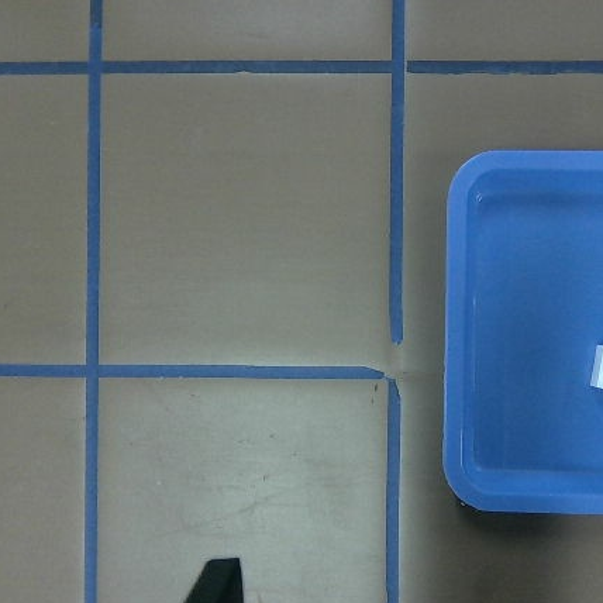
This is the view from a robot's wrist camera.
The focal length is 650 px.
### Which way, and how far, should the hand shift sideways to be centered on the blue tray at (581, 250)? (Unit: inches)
To line the gripper up with the blue tray at (581, 250), it needs to move 5.1 inches right.

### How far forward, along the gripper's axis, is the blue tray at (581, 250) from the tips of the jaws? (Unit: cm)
In the pointing direction, the distance still to close between the jaws and the blue tray at (581, 250) is 35.9 centimeters.

